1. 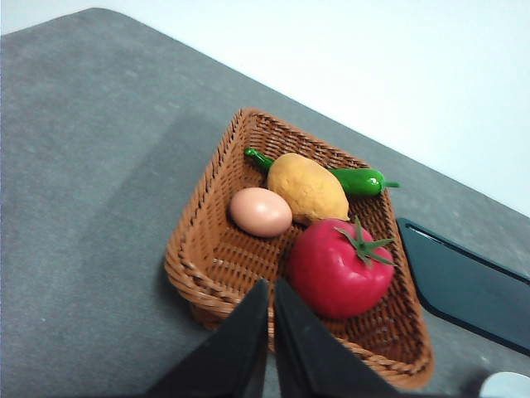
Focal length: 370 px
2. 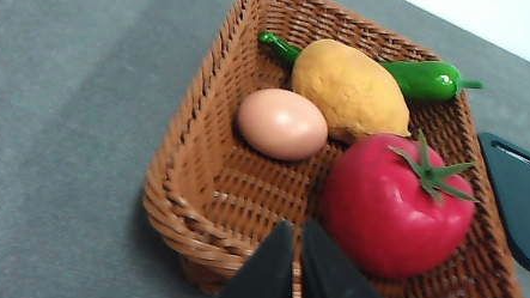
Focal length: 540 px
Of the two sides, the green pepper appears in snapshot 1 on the right.
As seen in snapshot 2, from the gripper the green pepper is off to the right.
